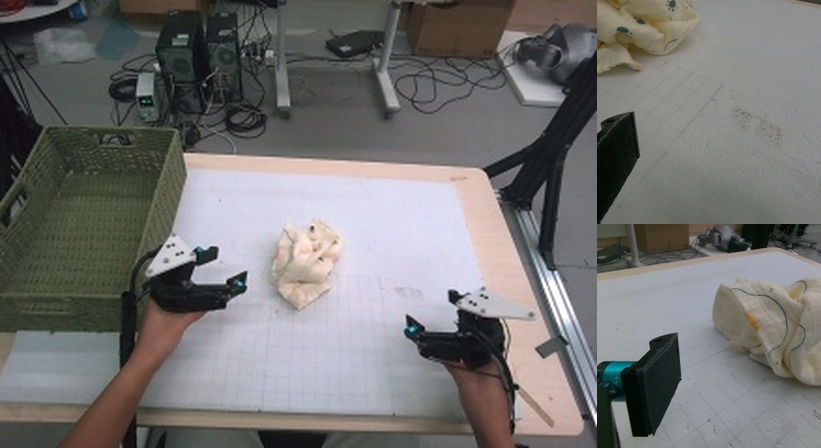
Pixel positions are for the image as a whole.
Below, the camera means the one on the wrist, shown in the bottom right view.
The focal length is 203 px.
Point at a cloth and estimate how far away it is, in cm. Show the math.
Location: (777, 327)
Endpoints: (775, 284), (775, 373)
Size in the image = 373 - 284 = 89 px
Physical size ≈ 8.8 cm
Depth = focal length · physical size / size in the image = 203 · 8.8 / 89 = 20.1 cm
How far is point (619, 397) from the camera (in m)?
0.07
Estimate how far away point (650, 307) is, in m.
0.28
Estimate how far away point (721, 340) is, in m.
0.24
